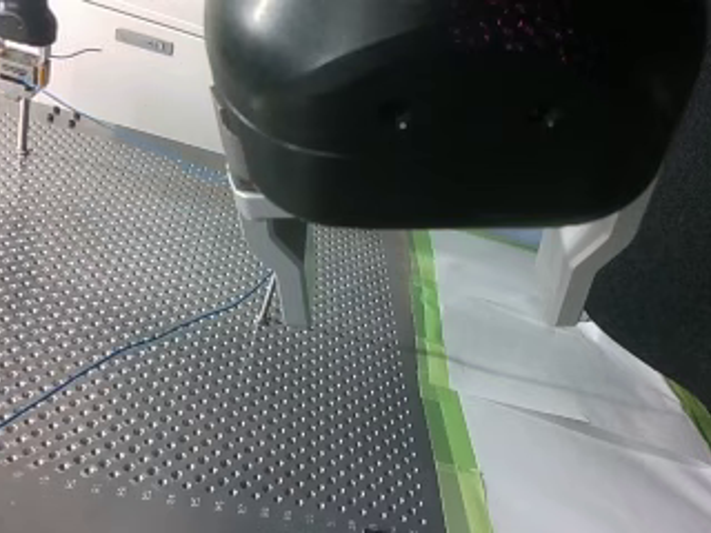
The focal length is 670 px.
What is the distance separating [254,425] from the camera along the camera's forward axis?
66.1 centimetres

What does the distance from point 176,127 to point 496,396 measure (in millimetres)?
1037

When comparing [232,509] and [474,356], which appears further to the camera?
[474,356]

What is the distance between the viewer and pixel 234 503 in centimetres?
58.1

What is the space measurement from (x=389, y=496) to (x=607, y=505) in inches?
10.43

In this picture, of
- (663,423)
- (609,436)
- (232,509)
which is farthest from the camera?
(663,423)

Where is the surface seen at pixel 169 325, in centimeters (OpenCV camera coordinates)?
(-20.1, 6.4, 73.8)

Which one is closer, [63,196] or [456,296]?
[63,196]

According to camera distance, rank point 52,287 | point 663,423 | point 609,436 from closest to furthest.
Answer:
point 52,287, point 609,436, point 663,423

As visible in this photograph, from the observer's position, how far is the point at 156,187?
960mm

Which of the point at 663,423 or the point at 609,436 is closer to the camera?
the point at 609,436

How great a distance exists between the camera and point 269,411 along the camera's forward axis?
680 mm

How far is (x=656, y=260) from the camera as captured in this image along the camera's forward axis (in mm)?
1014

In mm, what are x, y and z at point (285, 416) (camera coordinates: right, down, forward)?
(-71, 152, 683)

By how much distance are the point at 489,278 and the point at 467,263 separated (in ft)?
0.146

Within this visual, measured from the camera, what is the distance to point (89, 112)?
59.96 inches

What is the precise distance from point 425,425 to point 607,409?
0.299 meters

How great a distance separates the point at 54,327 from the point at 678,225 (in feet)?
2.752

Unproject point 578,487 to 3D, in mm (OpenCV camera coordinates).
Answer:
(248, 246, 739)

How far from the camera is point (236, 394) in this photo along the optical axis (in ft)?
2.252

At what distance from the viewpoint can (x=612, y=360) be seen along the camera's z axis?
1002 millimetres

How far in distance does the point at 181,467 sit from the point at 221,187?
0.517m

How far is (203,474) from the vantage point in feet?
1.953
